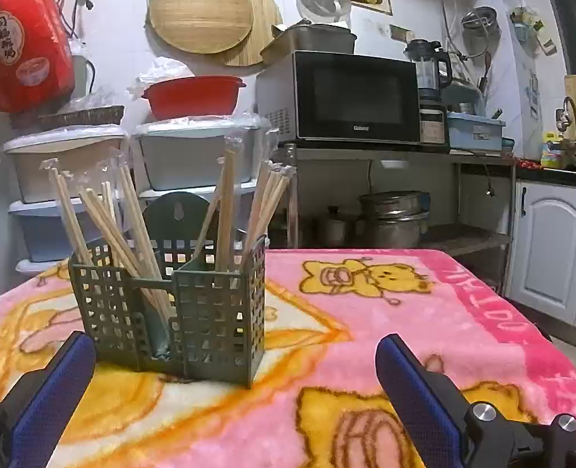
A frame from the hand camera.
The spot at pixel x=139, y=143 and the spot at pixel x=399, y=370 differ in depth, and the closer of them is the spot at pixel x=399, y=370.
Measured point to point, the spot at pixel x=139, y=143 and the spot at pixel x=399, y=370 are 87.5 cm apart.
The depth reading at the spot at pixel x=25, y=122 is 86.2 cm.
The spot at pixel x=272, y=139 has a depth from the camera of 94.3 cm.
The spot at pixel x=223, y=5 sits 107.8 cm from the camera.
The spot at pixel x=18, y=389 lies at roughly 6.3 cm from the camera.
